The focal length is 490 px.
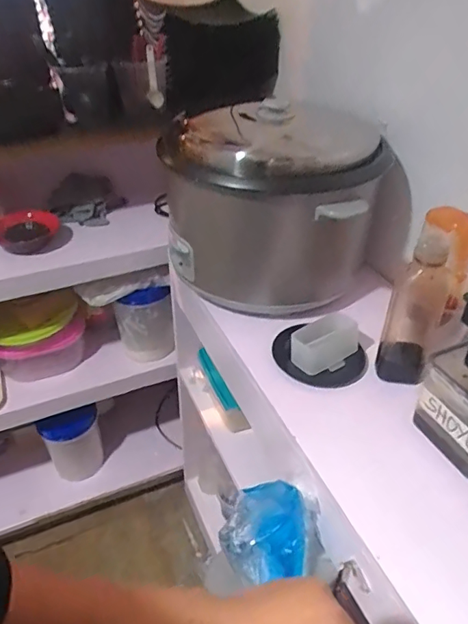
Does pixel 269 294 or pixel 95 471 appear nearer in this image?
pixel 269 294

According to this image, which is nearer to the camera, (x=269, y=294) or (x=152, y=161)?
(x=269, y=294)

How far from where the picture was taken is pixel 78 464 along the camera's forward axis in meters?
1.40

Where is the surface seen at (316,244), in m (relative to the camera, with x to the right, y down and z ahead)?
(0.127, -0.104, 0.748)

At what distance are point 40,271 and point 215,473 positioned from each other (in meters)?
0.78

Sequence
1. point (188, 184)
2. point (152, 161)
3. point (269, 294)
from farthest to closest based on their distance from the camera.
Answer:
point (152, 161)
point (269, 294)
point (188, 184)

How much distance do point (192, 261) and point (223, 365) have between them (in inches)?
13.65

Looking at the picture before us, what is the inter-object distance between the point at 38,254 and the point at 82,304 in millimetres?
163

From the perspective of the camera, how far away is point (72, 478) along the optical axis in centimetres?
137.9

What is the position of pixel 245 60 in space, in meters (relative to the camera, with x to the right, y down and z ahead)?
(0.027, -0.570, 1.104)

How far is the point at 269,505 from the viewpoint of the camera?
617 mm

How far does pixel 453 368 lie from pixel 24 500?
3.950ft

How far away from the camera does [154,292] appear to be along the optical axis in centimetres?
111.3

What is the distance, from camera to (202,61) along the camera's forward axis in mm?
1034

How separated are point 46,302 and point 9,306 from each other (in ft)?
0.24

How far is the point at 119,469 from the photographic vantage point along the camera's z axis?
1.41 m

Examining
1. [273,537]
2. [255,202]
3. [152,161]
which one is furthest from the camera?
[152,161]

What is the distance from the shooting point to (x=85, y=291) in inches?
41.73

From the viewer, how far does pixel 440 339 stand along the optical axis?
2.363 ft

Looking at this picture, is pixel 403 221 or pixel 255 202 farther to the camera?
pixel 403 221

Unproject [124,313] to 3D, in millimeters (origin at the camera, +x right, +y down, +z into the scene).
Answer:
(-257, 2, 1141)

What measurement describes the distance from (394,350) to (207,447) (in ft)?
2.70

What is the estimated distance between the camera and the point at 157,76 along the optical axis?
3.212 feet
